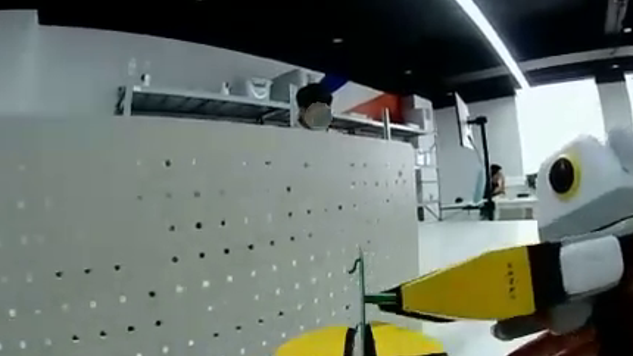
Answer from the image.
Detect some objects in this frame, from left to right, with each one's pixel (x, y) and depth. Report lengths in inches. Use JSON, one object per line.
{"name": "metal shelf", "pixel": [140, 100], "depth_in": 73.6}
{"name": "metal shelf", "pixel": [354, 124], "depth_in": 139.1}
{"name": "white monitor", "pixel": [462, 115], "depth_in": 80.0}

